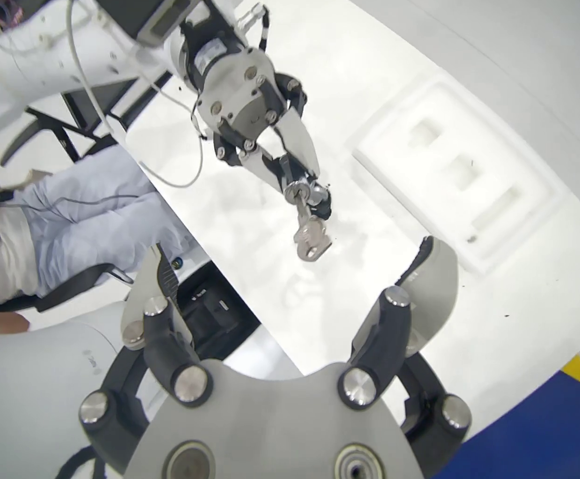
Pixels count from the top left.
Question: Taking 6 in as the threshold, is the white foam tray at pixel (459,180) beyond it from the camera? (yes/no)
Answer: yes

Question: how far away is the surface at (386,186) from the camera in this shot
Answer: From the lens, the surface at (386,186) is about 16.0 in away.

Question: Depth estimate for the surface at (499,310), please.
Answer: The camera is separated from the surface at (499,310) by 15.5 in.

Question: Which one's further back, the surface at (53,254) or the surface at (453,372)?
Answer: Between the surface at (53,254) and the surface at (453,372), the object deeper in the scene is the surface at (53,254).

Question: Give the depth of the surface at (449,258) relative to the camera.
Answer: The picture puts the surface at (449,258) at a depth of 3.4 in.

